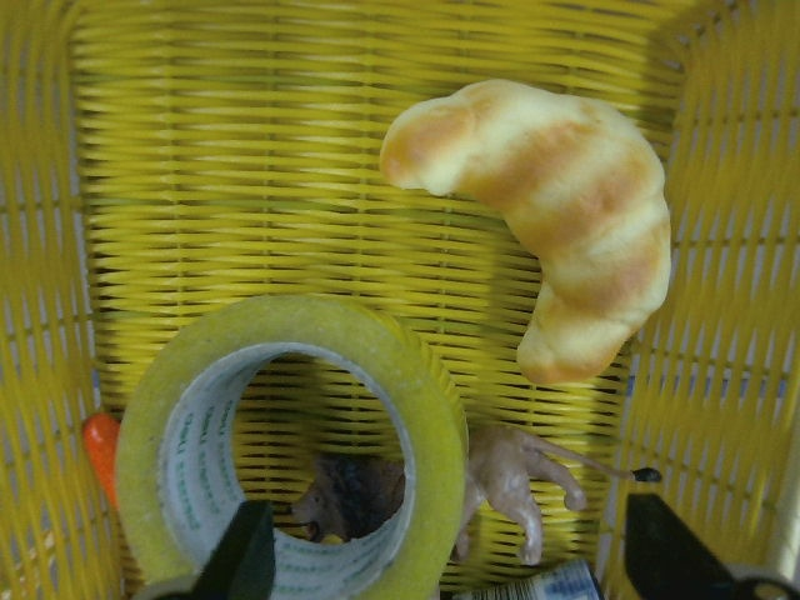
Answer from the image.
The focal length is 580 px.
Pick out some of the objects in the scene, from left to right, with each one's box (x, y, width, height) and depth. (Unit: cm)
1. yellow plastic basket: [0, 0, 800, 600], 20.5 cm
2. orange toy carrot: [82, 412, 38, 97], 22.2 cm
3. yellow tape roll: [116, 296, 350, 304], 18.6 cm
4. toy lion figurine: [292, 426, 369, 139], 21.7 cm
5. croissant bread: [380, 80, 290, 304], 17.4 cm

